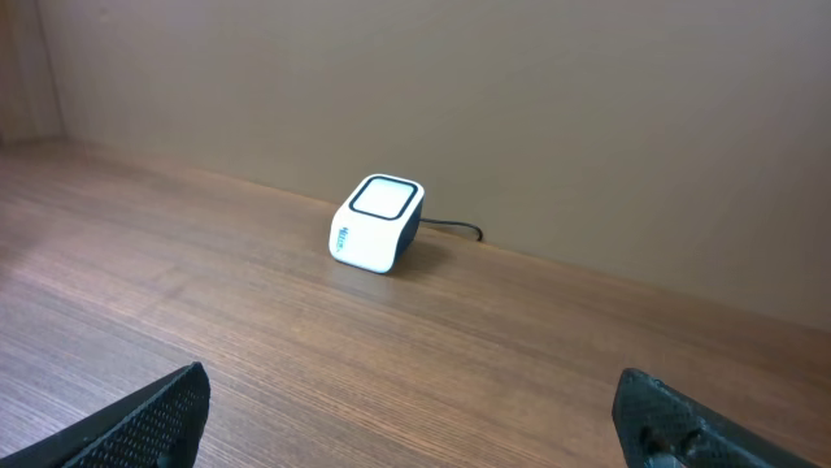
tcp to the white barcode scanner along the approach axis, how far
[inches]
~16.1 inches.
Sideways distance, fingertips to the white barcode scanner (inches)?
Left by 1.7 inches.
